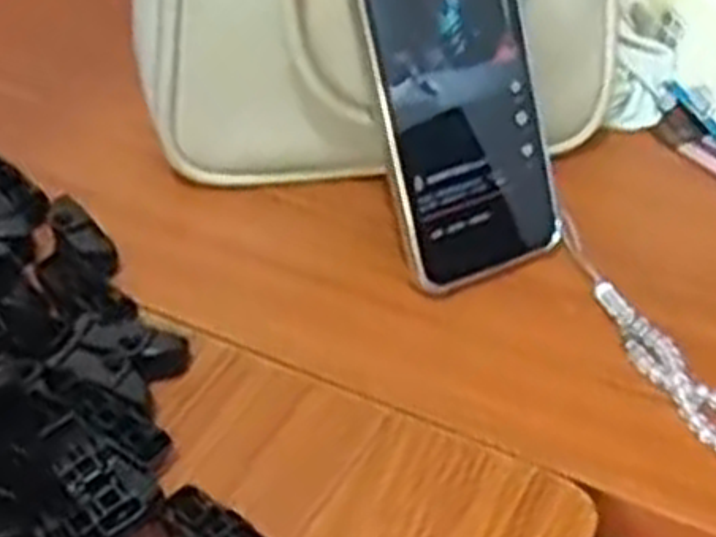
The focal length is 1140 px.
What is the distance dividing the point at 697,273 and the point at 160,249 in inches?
9.99

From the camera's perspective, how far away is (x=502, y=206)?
516mm

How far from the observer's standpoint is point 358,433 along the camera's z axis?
17.71 inches

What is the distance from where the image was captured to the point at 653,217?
1.861 ft

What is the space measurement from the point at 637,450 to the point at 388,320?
0.12 metres

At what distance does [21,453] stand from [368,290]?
0.17 metres

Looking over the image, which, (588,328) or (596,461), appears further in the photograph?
(588,328)

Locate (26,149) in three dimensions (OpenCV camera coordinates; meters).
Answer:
(-0.166, -0.059, 0.586)

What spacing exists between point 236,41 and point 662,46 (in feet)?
0.84

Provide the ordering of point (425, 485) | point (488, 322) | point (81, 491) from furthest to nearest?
1. point (488, 322)
2. point (425, 485)
3. point (81, 491)

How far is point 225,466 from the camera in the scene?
1.430ft

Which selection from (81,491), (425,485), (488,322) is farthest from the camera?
(488,322)

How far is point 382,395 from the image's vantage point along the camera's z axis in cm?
46.4

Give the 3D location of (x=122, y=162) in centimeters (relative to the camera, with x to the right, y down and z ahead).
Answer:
(-11.7, -5.2, 58.0)

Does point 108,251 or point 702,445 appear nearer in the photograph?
point 702,445

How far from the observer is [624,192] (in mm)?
582

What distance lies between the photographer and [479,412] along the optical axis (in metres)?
0.46

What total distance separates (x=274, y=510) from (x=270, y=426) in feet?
0.13

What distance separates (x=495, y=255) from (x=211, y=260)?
0.13m

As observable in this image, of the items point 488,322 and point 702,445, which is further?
point 488,322

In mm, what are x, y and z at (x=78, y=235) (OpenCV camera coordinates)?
(-124, -14, 513)

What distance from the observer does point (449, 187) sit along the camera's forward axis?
0.51 m

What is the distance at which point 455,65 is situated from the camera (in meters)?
0.50
